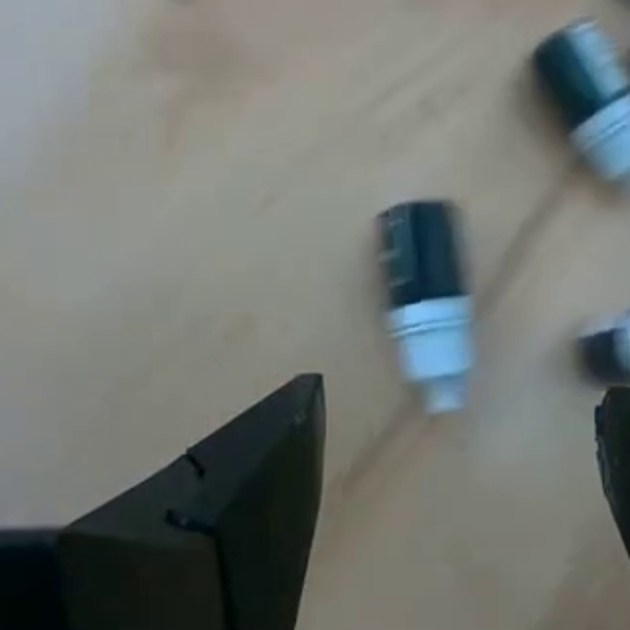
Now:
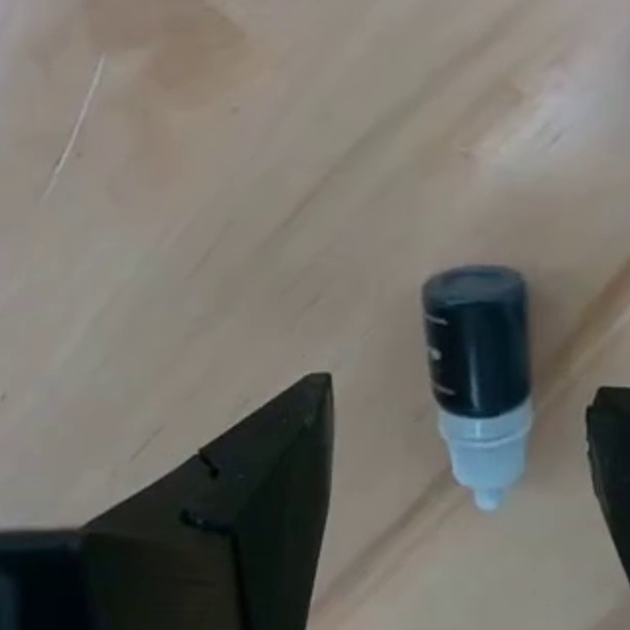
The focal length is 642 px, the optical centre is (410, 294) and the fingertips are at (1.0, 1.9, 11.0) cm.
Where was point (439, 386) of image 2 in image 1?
[398, 276]
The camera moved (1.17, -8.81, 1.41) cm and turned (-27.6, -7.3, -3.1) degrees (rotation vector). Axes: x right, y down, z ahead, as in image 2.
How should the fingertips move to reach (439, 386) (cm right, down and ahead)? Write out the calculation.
In image 1: (398, 276)
Lens distortion: small
Without the rotation = (398, 276) rotated by (27.6, 7.3, 3.1) degrees = (497, -65)
Disparity in y = -65 - 386 = -451 px
Pixels from centre = -65 - 294 = -359 px
Depth = (focal length · move down - pixels from centre · move ahead) / disparity = (642 · (-8.81) - (-359) · 1.41) / (-451) = (-5656.02 - (-506.19)) / (-451) = -5149.83 / (-451) = 11.4 cm
Right of the camera = (x - centre x) · depth / focal length = (439 - 410) · 11.4 / 642 = 0.5 cm
Down from the camera = (y - centre y) · depth / focal length = (386 - 294) · 11.4 / 642 = 1.6 cm
Offset = (right, down, depth) - fingertips = (0.5, 1.6, 11.4) - (1.0, 1.9, 11.0) = (-0.5, -0.3, 0.4) cm
Between the fingers? maybe
